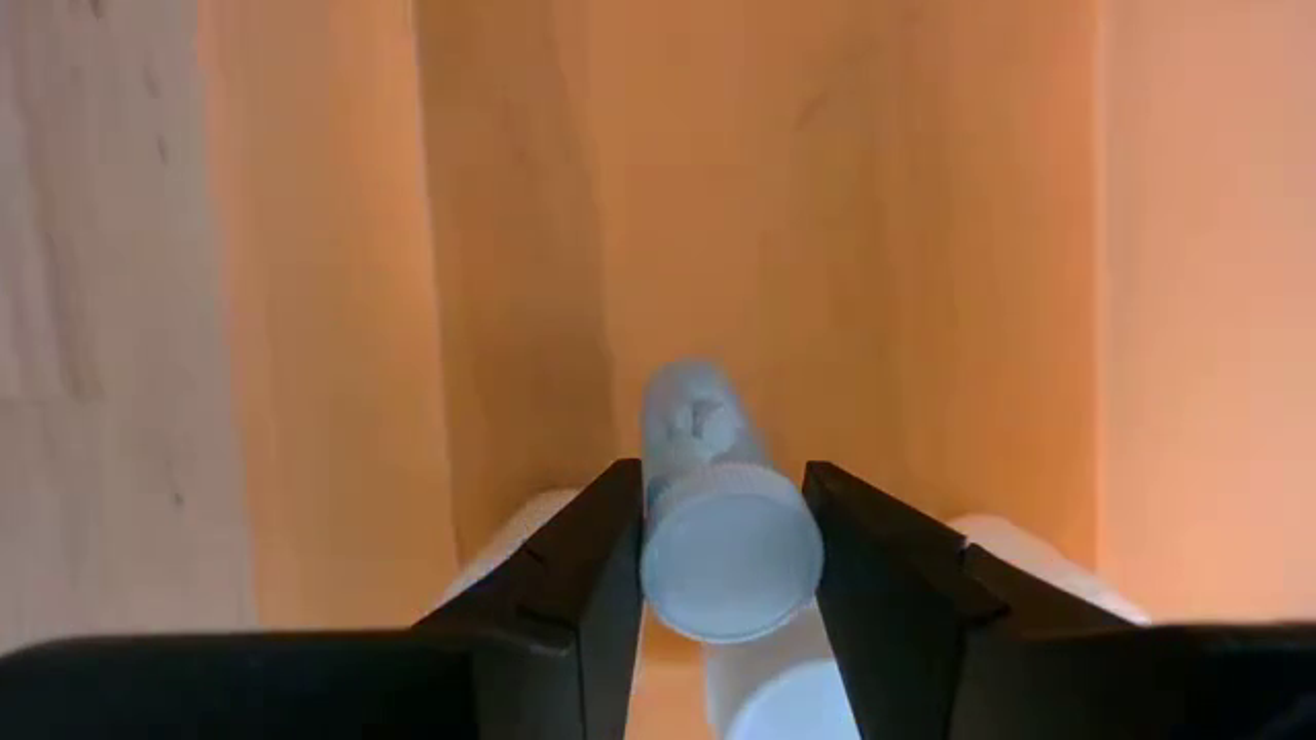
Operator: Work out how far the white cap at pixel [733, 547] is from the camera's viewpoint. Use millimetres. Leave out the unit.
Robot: 90
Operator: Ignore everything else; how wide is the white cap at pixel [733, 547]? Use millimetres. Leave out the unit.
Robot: 24
